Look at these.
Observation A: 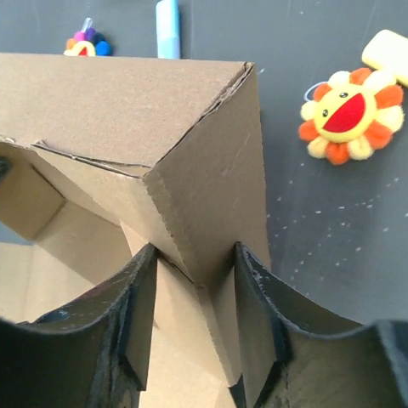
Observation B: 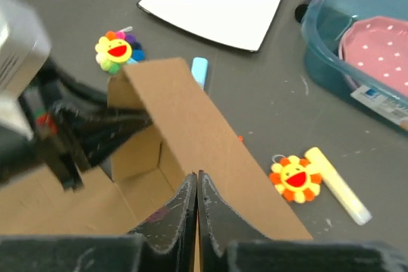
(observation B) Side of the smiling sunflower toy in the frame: right.
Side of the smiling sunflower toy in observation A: right.
